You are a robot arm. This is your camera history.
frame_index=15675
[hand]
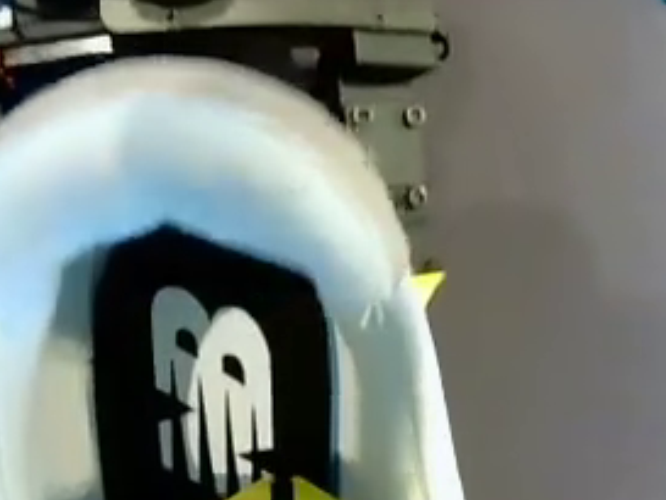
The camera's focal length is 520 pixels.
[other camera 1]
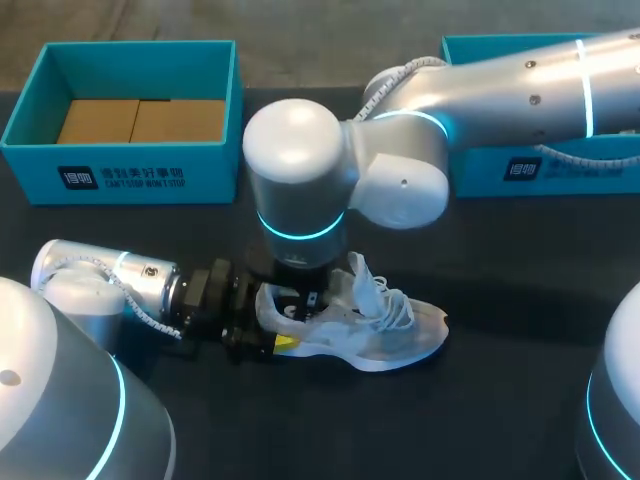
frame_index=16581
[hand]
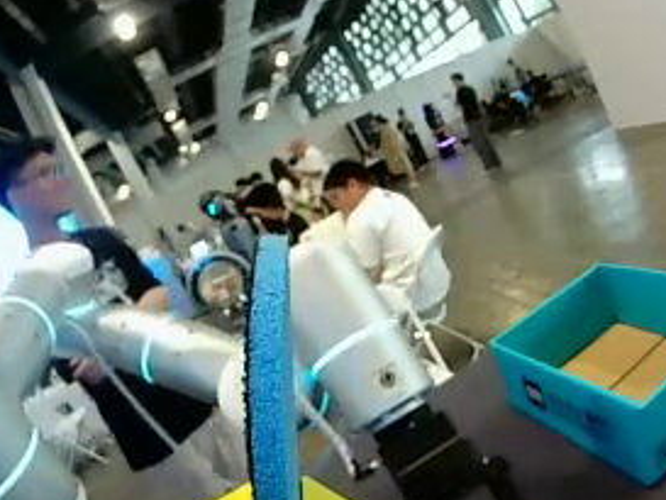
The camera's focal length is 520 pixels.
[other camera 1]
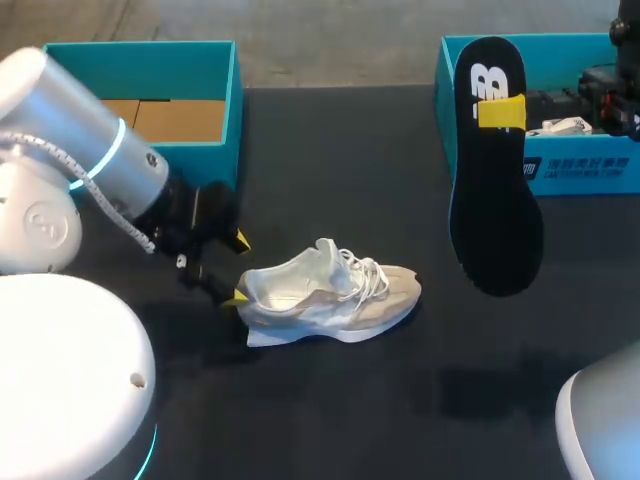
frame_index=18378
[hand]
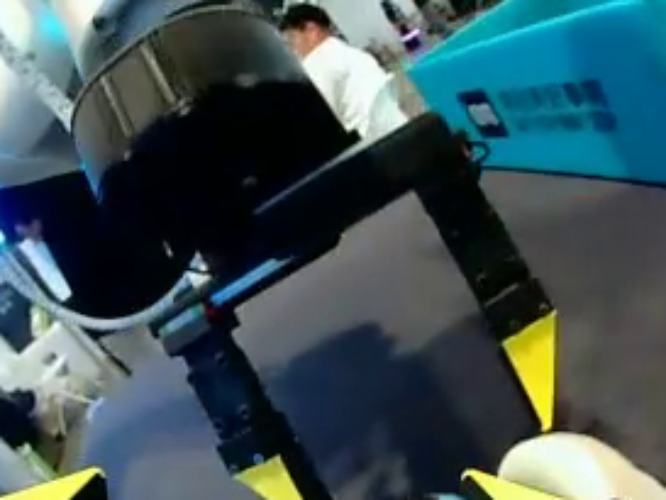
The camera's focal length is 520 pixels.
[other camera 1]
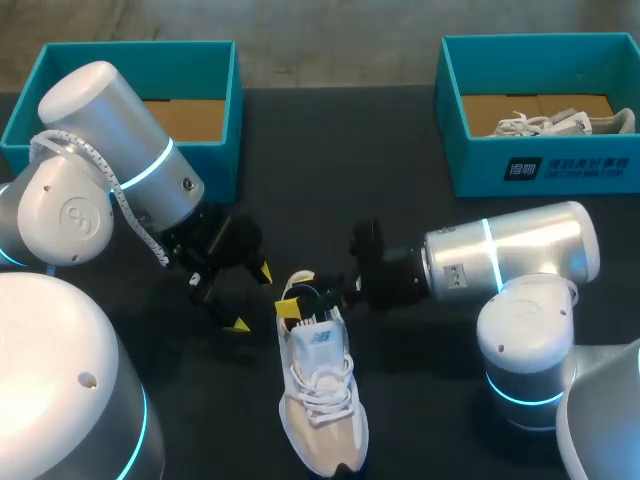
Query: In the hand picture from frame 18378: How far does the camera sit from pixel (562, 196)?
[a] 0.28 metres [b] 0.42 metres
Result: b
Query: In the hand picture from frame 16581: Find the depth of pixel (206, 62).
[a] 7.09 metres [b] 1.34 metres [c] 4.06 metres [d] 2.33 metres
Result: a
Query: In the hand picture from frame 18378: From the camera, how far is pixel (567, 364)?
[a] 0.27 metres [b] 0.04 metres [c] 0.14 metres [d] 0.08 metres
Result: a
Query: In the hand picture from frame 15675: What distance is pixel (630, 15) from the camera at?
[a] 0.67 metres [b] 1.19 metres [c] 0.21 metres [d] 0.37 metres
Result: c
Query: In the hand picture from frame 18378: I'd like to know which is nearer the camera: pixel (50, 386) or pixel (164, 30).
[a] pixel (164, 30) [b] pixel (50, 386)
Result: a
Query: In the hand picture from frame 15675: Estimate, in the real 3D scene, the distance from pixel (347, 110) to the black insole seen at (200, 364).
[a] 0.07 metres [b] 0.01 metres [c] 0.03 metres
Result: a
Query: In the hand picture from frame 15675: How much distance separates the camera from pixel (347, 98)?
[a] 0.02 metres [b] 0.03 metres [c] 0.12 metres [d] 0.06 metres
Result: c
